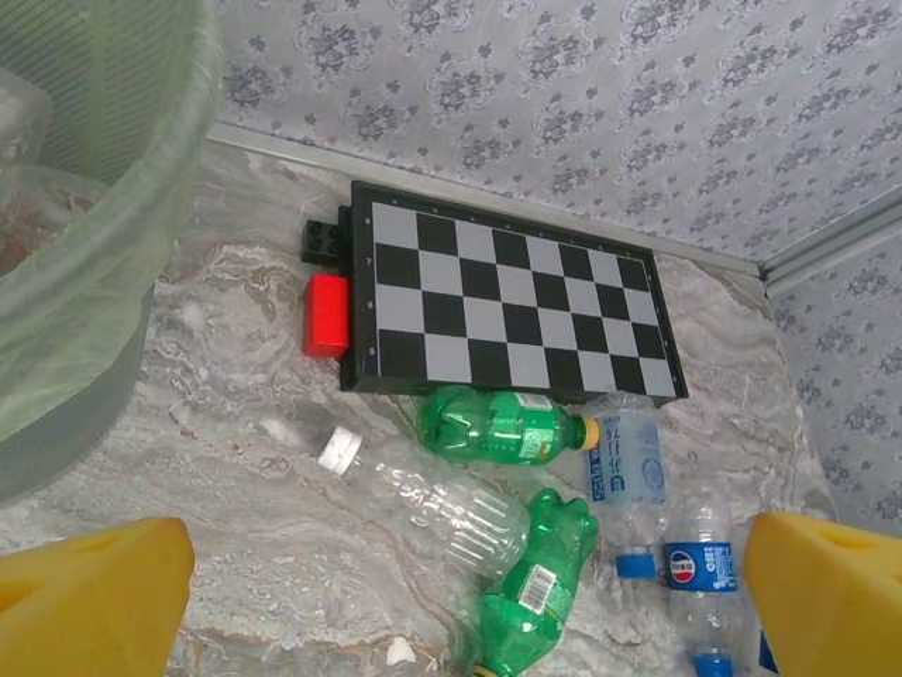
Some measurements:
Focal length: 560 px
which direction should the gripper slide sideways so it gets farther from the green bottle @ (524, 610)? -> left
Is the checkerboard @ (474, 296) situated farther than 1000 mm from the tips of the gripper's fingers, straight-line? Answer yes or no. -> no
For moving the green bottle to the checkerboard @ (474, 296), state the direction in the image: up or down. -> up
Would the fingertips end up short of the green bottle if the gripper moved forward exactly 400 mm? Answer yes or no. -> no
